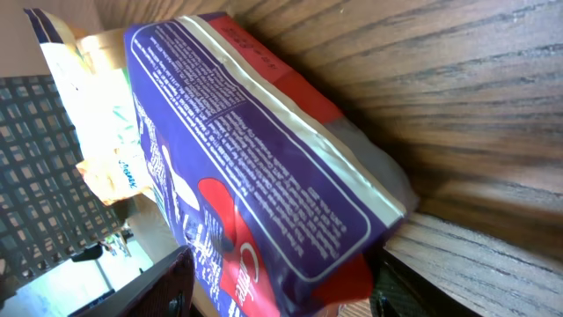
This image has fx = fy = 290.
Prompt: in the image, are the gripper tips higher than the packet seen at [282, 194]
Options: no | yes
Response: no

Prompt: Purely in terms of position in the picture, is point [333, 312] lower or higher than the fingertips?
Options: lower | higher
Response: lower

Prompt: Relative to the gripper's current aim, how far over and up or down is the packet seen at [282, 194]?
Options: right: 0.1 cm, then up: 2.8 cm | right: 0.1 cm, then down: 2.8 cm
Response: right: 0.1 cm, then up: 2.8 cm

